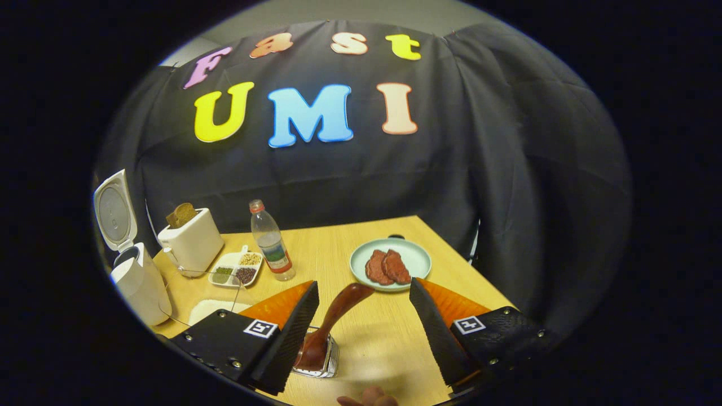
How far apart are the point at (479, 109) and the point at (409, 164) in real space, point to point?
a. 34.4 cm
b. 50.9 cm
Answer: b
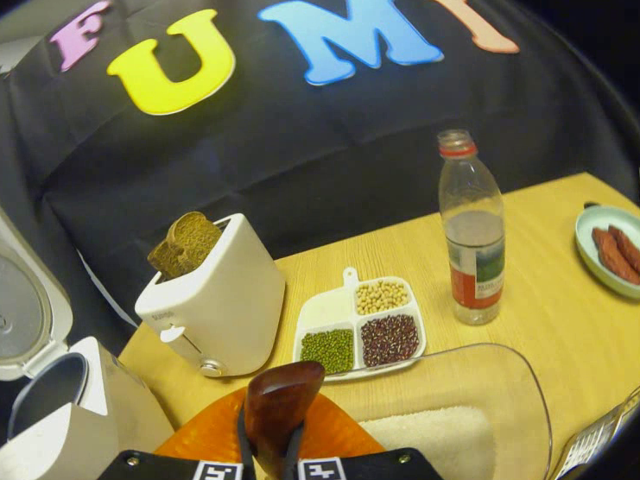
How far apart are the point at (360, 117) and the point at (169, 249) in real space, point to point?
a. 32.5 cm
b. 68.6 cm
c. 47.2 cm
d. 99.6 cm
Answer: c
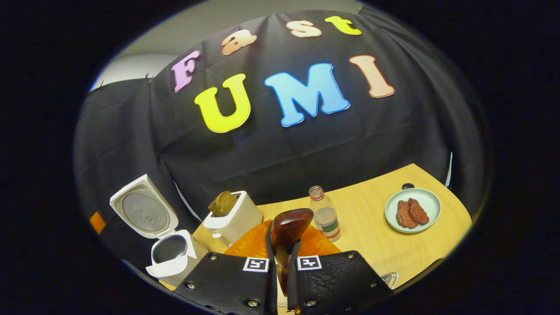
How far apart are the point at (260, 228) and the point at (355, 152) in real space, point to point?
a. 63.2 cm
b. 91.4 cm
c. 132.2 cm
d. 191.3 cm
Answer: a
